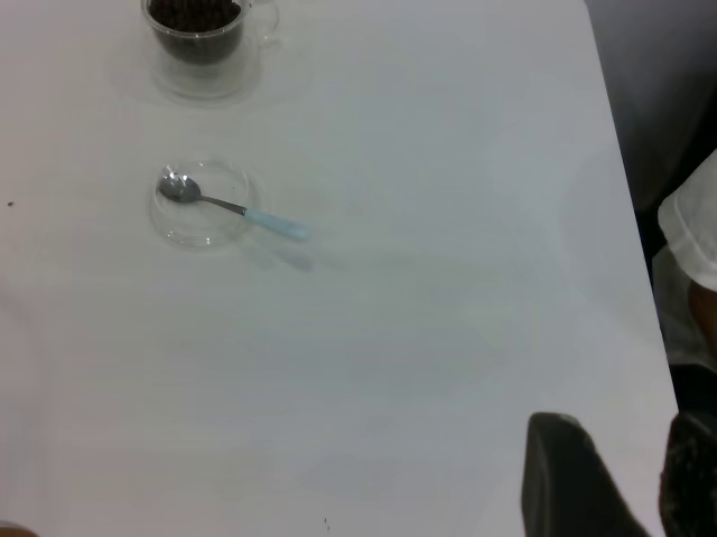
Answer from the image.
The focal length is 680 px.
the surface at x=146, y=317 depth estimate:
50.5 centimetres.
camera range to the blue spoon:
55.8 centimetres.
